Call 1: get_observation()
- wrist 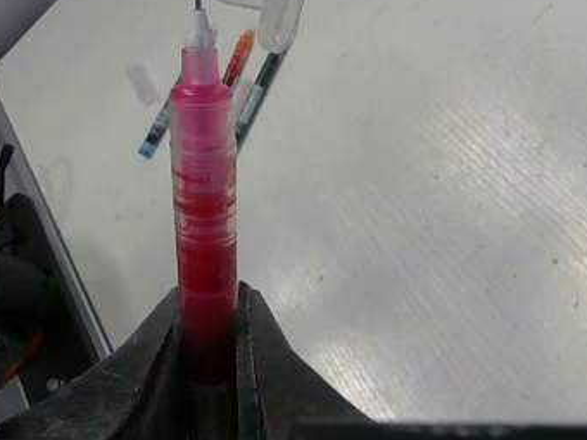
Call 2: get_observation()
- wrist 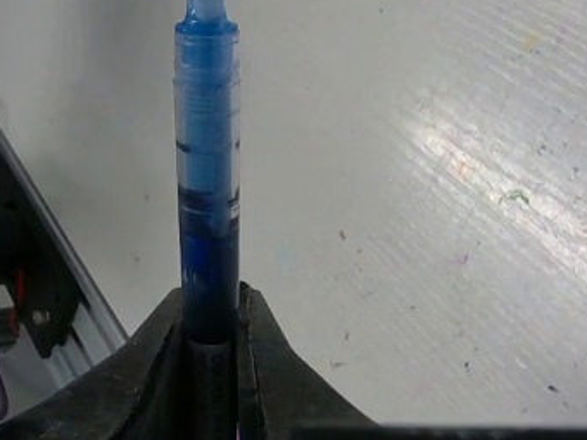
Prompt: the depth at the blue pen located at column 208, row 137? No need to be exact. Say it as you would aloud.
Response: ten centimetres

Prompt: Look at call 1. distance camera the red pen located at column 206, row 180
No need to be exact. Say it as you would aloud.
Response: ten centimetres

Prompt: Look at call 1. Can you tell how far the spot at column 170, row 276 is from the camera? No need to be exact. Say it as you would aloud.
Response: fifty-one centimetres

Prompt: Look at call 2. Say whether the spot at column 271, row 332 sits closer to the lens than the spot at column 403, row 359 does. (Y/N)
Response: Y

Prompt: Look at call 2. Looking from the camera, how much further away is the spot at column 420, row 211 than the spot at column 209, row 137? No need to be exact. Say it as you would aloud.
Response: sixteen centimetres

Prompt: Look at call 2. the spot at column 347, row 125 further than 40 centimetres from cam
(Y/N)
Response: N

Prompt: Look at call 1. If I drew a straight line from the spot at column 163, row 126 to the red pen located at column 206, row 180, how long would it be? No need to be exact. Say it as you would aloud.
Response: forty-six centimetres

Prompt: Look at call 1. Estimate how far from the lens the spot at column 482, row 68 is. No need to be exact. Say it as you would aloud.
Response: forty-four centimetres

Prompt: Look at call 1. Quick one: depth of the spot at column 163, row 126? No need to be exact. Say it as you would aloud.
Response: fifty-five centimetres

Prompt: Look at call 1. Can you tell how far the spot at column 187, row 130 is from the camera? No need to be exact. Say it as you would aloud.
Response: nine centimetres

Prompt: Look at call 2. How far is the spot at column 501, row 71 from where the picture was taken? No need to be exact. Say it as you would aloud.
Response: twenty-four centimetres

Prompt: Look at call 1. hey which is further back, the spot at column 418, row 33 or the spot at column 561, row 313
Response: the spot at column 418, row 33

